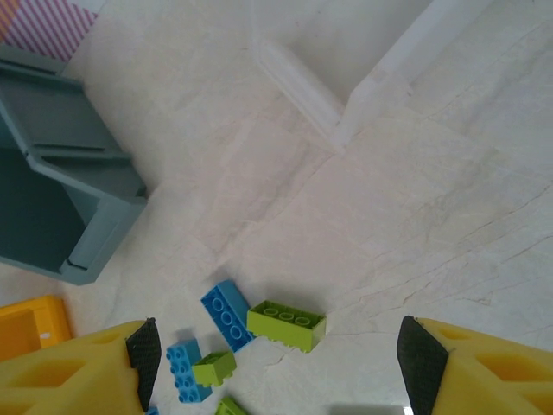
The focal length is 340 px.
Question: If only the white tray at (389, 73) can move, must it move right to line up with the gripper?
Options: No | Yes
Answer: No

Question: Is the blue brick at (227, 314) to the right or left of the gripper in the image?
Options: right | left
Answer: left

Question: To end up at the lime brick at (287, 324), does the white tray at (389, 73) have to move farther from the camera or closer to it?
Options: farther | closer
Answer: farther

